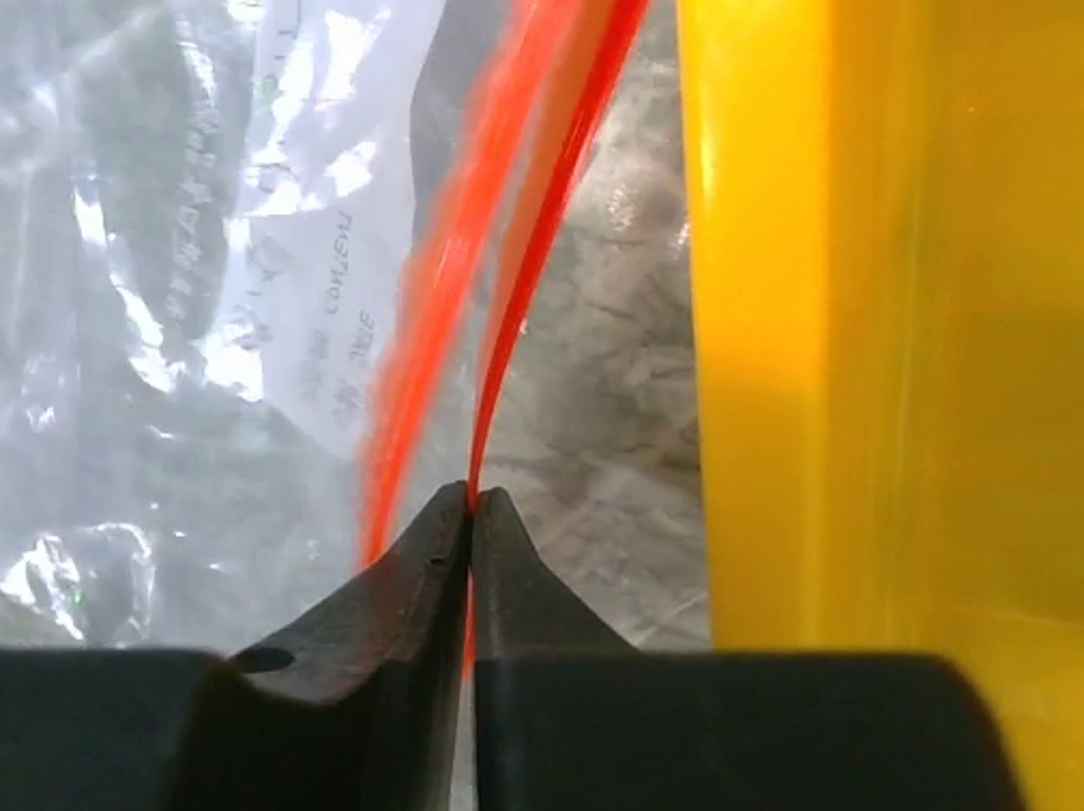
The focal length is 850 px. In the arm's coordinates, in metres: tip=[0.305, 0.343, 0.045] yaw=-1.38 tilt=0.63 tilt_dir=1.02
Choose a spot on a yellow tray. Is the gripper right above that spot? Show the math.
Yellow tray: at (926, 76)
Spot straight below the gripper: (540, 441)
Error right in the image ≈ 0.057 m
Error up in the image ≈ 0.073 m
Image right, in the arm's axes = (cos(yaw), sin(yaw)) = (cos(-1.38), sin(-1.38)) = (0.190, -0.982)
Image up, in the arm's axes = (-sin(yaw), cos(yaw)) = (0.982, 0.190)
Move = error right × image right + error up × image up = 0.057 × (0.190, -0.982) + 0.073 × (0.982, 0.190) = (0.083, -0.042) m
Target = tip + move = (0.305, 0.343) + (0.083, -0.042) = (0.388, 0.301) m
Distance to move = √(0.083² + (-0.042)²) = 0.093 m
Lined up (within 0.02 m)? 0.093 ≥ 0.02, so no
